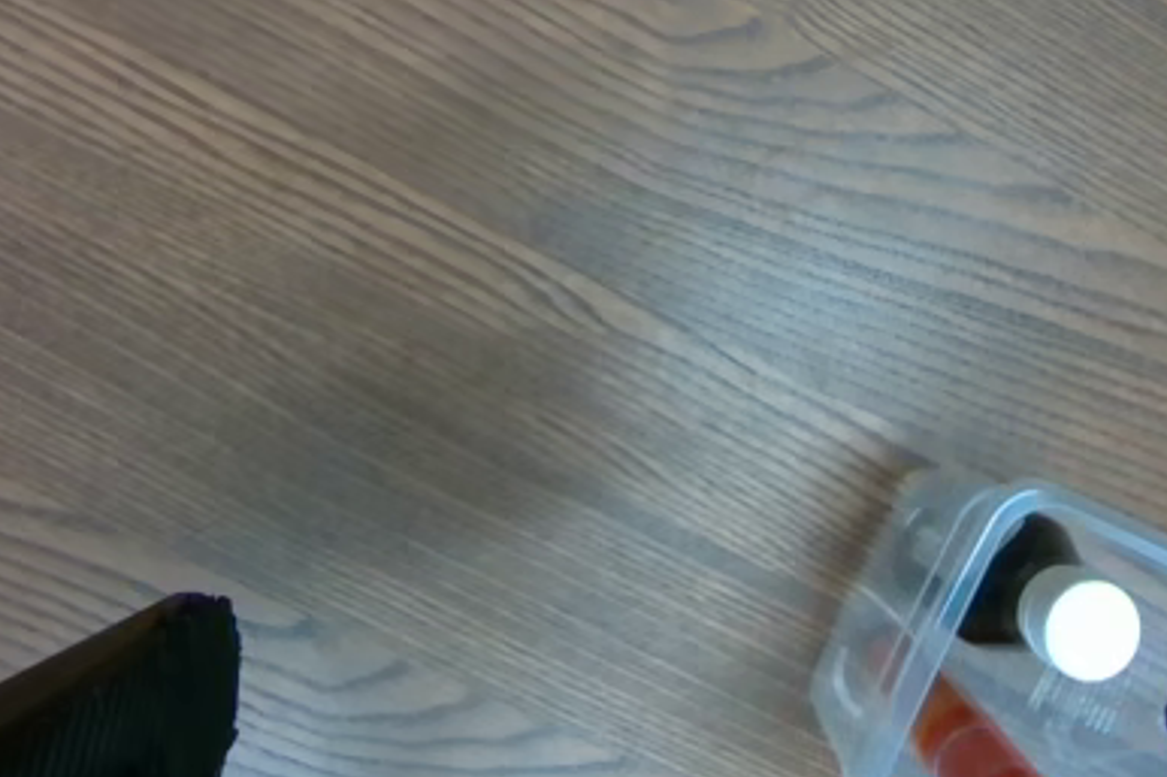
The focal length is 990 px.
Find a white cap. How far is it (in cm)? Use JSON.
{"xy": [1077, 609], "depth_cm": 28.6}
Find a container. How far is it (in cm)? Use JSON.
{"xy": [1083, 727], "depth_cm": 40.9}
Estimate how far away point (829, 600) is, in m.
0.39
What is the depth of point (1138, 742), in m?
0.41
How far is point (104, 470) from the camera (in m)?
0.35
